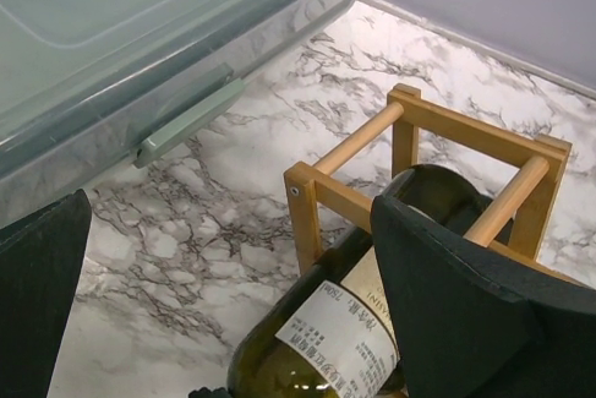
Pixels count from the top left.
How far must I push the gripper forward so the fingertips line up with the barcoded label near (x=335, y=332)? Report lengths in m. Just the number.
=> 0.006
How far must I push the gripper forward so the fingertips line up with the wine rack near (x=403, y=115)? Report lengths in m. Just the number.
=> 0.169
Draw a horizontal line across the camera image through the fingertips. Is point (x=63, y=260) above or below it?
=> Below
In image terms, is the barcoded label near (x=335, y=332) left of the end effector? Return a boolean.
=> False
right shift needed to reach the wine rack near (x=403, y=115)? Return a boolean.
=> True
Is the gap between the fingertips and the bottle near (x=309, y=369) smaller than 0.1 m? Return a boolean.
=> False
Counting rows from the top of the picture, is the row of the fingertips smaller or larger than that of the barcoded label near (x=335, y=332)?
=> Smaller
